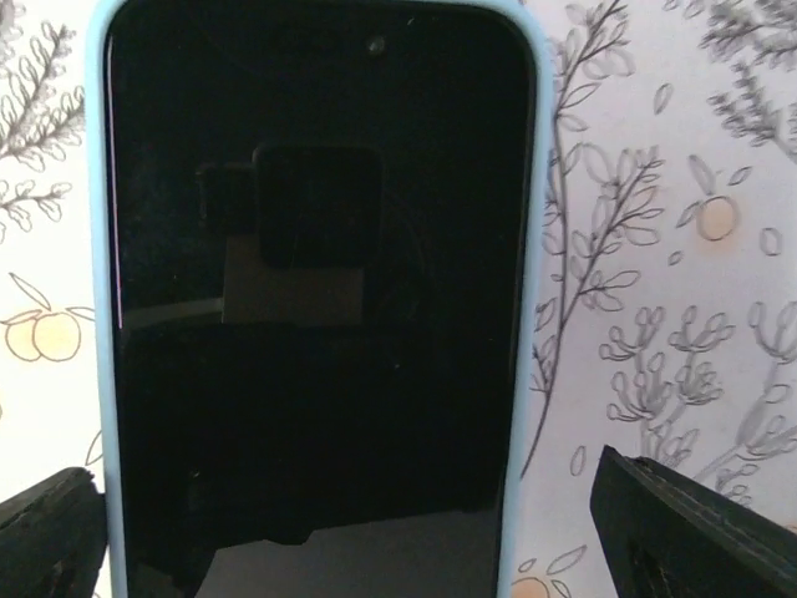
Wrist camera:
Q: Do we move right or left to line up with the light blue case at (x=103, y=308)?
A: The answer is left.
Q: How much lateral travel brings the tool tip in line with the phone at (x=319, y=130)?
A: Around 0.8 cm to the left.
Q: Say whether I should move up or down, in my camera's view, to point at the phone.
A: Camera frame says up.
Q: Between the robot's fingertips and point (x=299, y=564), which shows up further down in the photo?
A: Point (x=299, y=564) is further down in the photo.
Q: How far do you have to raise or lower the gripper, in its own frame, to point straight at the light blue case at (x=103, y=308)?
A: Shift 3.0 cm up.
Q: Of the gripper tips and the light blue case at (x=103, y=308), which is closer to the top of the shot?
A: The light blue case at (x=103, y=308) is nearer the top of the shot than the gripper tips.
